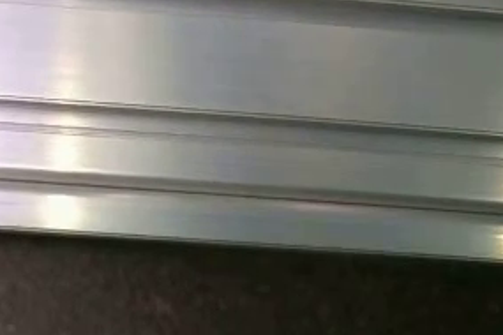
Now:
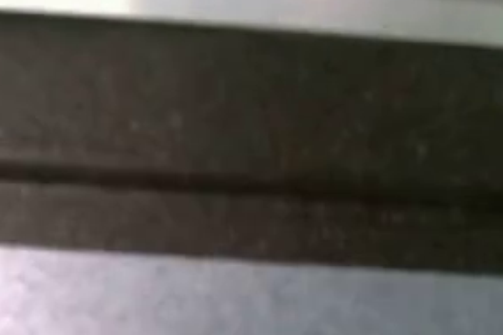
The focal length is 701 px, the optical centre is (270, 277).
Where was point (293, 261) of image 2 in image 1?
out of view
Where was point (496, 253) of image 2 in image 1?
out of view
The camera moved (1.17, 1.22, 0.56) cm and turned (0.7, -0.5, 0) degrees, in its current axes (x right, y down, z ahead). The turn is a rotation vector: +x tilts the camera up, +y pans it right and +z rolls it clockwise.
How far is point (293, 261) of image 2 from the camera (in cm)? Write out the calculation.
In image 1: out of view, so can't triangulate
Depth: about 3.6 cm
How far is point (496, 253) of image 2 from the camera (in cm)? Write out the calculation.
In image 1: out of view, so can't triangulate
Depth: about 3.6 cm
